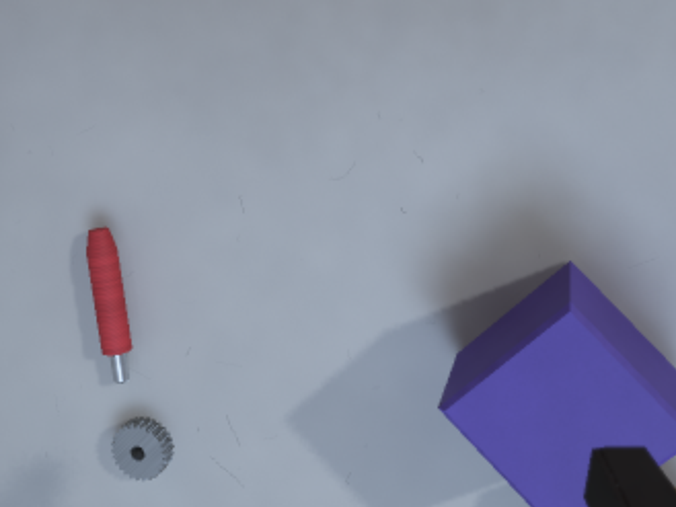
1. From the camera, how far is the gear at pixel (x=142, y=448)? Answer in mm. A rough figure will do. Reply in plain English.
The camera is 301 millimetres from the gear at pixel (x=142, y=448).
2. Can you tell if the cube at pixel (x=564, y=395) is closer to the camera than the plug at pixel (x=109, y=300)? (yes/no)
Yes
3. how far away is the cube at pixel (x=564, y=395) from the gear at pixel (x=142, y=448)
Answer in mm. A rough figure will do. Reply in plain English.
Somewhere around 146 millimetres.
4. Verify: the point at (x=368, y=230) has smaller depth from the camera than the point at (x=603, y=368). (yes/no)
No
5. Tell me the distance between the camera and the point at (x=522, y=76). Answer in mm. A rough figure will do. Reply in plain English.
Looks like 250 millimetres.
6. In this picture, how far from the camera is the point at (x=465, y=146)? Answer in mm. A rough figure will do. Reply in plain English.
259 millimetres, roughly.
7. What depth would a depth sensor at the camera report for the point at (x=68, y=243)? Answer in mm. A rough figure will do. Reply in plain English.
The depth is 298 millimetres.
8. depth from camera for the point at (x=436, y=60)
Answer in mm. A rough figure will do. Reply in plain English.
Somewhere near 255 millimetres.
